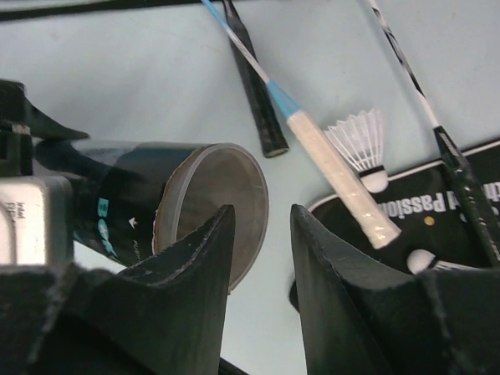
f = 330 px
- Based on the image, should the gripper go right or left to steer clear of the white racket handle?
- Left
- How should the gripper move laterally to back off from the black cover located at (x=459, y=216): to the right or to the left?
- Left
- Could you check whether the white feather shuttlecock is right or left of the gripper in this image?
- Right
- As seen in the frame, should the black cover located at (x=459, y=216) be carried up or down to reach the white feather shuttlecock?
- Up
- Is the gripper's fingertip position past the white feather shuttlecock after moving 300 mm forward? Answer yes or no.
- Yes
